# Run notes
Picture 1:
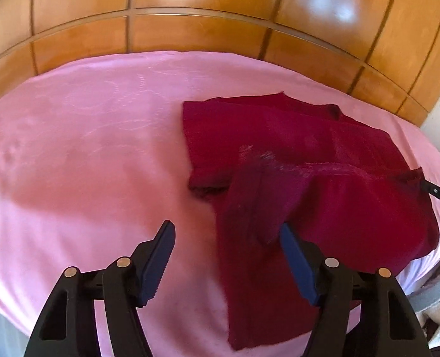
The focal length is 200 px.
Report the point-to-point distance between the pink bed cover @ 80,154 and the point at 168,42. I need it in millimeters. about 428 mm
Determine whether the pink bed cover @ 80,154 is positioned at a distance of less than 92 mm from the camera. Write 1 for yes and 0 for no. 0
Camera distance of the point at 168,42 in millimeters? about 441 mm
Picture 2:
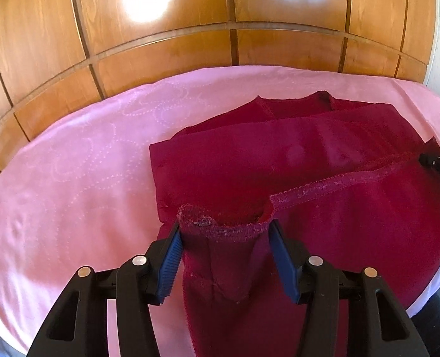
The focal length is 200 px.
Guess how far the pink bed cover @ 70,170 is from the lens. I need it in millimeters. about 276 mm
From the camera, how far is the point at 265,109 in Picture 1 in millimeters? about 269 mm
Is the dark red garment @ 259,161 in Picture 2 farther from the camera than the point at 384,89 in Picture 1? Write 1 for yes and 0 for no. 0
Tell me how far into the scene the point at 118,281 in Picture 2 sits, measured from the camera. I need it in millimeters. about 63 mm
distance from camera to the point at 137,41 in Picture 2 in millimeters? about 379 mm
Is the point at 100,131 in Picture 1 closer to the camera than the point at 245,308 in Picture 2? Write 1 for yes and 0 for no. 0
